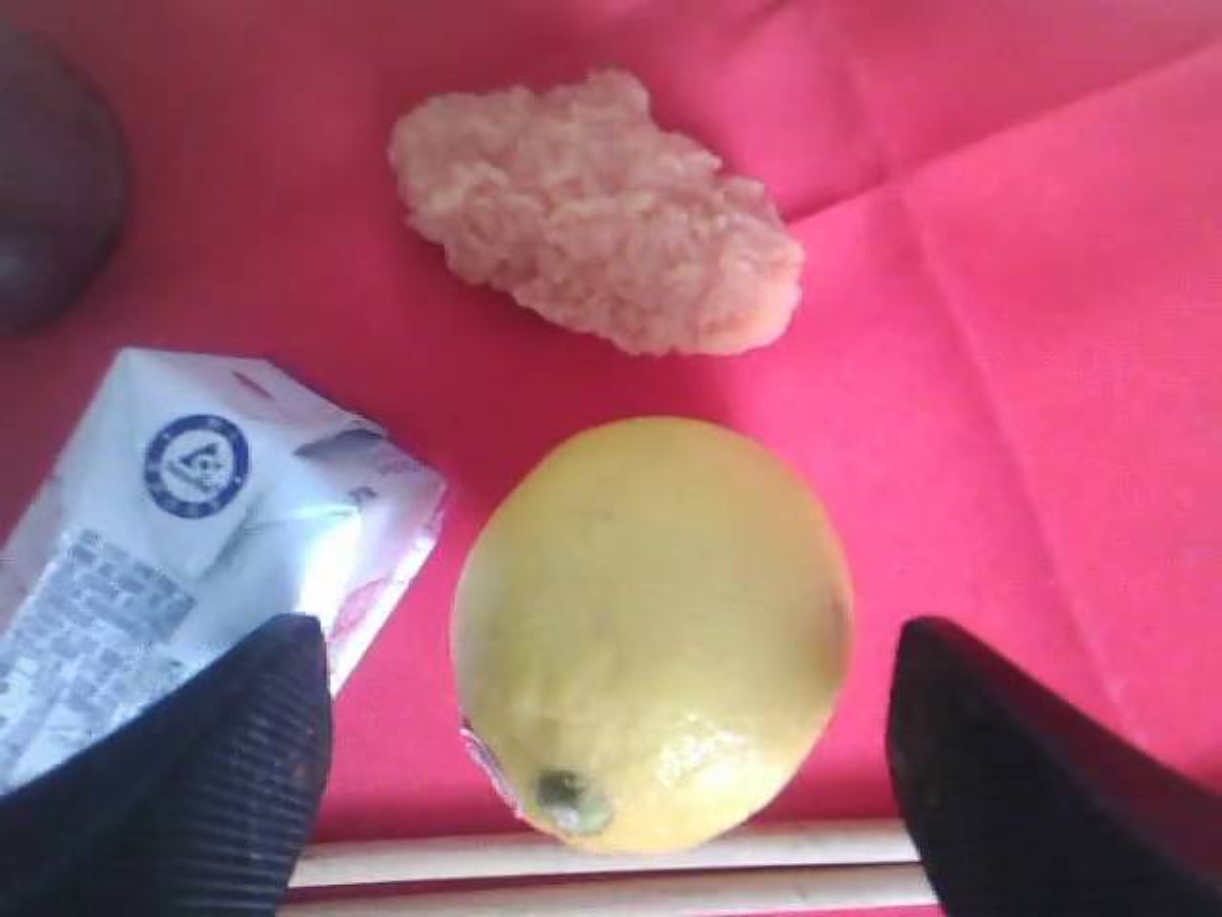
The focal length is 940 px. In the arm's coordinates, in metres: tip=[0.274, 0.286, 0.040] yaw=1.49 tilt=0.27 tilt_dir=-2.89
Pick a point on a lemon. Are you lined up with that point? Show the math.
Lemon: at (648, 631)
Going straight down, the gripper lands at: (619, 685)
Gap right in the image ≈ 0.004 m
Gap up in the image ≈ 0.009 m
Image right, in the arm's axes = (cos(yaw), sin(yaw)) = (cos(1.49), sin(1.49)) = (0.081, 0.997)
Image up, in the arm's axes = (-sin(yaw), cos(yaw)) = (-0.997, 0.081)
Move = gap right × image right + gap up × image up = 0.004 × (0.081, 0.997) + 0.009 × (-0.997, 0.081) = (-0.009, 0.005) m
Target = tip + move = (0.274, 0.286) + (-0.009, 0.005) = (0.265, 0.291) m
Distance to move = √((-0.009)² + 0.005²) = 0.010 m
Lined up (within 0.02 m)? 0.010 < 0.02, so yes
